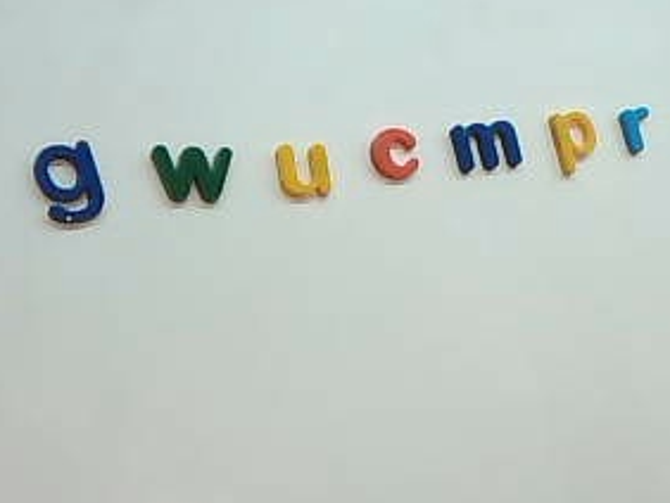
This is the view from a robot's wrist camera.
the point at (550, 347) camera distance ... 50.3 cm
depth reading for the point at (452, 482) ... 47.1 cm
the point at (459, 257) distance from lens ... 50.3 cm
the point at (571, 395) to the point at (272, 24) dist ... 22.1 cm
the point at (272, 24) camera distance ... 50.5 cm
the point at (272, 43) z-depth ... 50.2 cm
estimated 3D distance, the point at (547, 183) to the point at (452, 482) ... 15.7 cm
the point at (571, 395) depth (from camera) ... 50.0 cm
